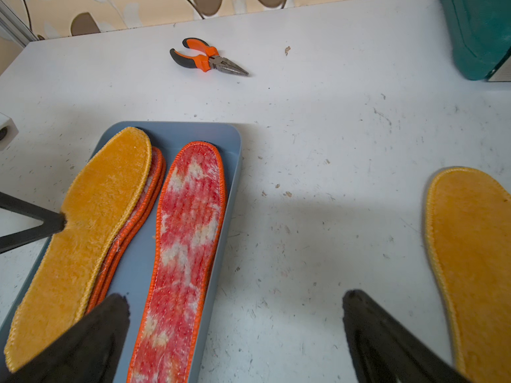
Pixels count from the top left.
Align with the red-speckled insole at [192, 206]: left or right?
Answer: I'd say left.
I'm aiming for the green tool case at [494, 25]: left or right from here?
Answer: That's right.
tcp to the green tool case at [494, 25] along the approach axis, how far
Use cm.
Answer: Close to 19.0 centimeters.
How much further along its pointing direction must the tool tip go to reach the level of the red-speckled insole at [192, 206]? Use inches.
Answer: About 5.3 inches.
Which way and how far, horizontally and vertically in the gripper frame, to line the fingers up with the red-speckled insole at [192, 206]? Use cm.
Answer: The gripper should go 4.3 centimeters left and 3.8 centimeters down.
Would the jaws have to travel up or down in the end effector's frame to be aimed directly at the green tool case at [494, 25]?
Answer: To aim directly at the green tool case at [494, 25], the end effector must shift, in its own frame, up.
